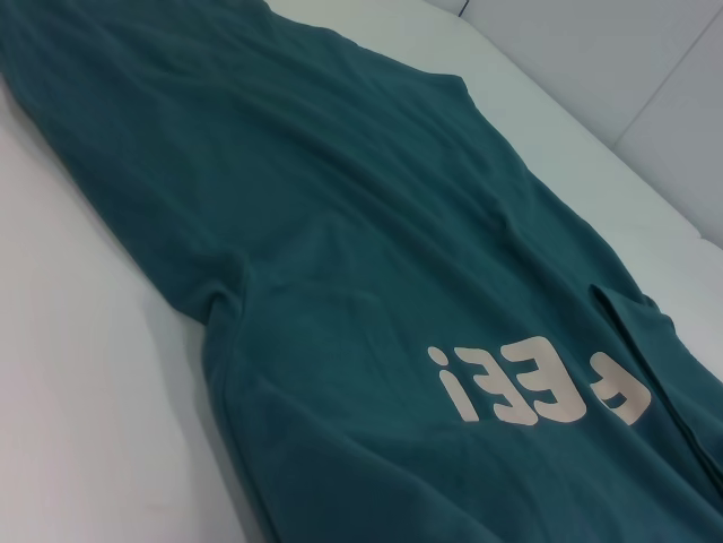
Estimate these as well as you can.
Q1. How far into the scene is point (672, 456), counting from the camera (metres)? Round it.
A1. 0.39 m

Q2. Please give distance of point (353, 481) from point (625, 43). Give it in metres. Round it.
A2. 0.94 m

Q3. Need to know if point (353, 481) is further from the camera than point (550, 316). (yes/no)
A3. no

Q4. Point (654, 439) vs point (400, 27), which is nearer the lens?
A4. point (654, 439)

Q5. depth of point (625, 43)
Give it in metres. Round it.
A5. 0.99 m

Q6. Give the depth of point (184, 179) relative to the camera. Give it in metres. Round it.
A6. 0.38 m

